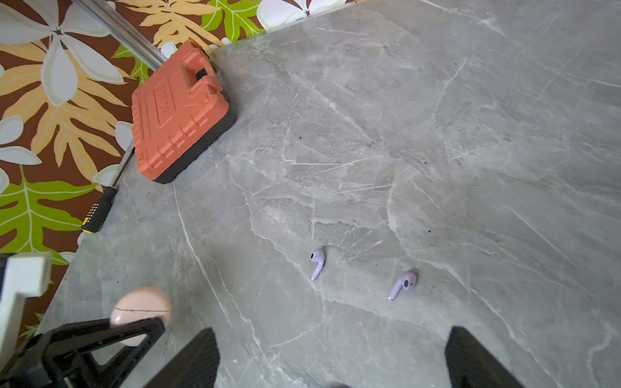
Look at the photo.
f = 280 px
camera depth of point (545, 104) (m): 0.264
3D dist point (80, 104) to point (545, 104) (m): 0.863
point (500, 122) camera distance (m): 0.280
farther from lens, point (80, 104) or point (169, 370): point (80, 104)
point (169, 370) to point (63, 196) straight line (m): 0.753
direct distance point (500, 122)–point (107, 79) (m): 0.840
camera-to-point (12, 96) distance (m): 0.569
